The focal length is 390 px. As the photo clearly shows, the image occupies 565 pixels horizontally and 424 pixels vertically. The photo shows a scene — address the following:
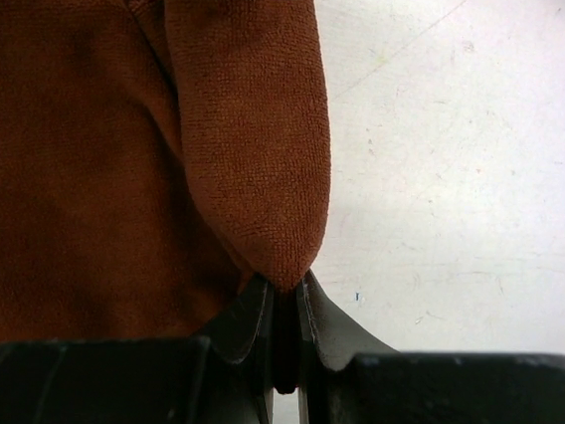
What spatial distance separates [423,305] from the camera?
0.698ft

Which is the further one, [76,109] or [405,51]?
[405,51]

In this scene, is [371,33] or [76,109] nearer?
[76,109]

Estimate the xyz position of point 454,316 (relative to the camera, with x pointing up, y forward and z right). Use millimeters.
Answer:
(-60, 222, 100)

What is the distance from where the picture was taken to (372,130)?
0.19 m

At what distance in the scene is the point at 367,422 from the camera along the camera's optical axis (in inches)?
1.16

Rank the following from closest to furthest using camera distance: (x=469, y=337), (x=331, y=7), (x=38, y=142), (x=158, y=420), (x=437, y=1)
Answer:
(x=158, y=420)
(x=38, y=142)
(x=331, y=7)
(x=437, y=1)
(x=469, y=337)

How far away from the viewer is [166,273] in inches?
6.03

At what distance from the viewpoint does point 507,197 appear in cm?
23.1

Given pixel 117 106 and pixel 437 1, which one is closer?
pixel 117 106

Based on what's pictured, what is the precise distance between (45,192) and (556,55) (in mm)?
285

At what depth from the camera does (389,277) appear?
203 millimetres

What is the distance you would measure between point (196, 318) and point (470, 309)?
16.2 centimetres

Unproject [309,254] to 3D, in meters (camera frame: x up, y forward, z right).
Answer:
(-0.014, 0.127, 0.009)

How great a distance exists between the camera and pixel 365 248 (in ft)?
0.64

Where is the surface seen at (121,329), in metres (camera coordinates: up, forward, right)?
(-0.046, 0.150, -0.062)

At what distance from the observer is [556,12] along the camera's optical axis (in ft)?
0.77

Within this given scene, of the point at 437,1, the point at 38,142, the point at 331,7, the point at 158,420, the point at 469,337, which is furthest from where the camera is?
the point at 469,337

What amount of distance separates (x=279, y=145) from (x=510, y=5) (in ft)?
0.61

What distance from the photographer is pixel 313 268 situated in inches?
7.34

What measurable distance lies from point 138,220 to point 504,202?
20.4cm

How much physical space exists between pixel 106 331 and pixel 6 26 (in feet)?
0.36

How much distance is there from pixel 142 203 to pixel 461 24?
187 millimetres
